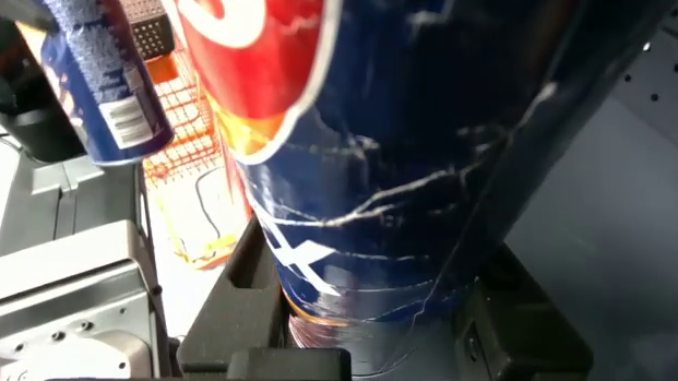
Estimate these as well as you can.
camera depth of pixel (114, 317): 35.0 cm.
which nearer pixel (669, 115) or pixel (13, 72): Pixel (669, 115).
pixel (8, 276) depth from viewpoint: 34.8 cm.
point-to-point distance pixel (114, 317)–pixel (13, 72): 25.3 cm.
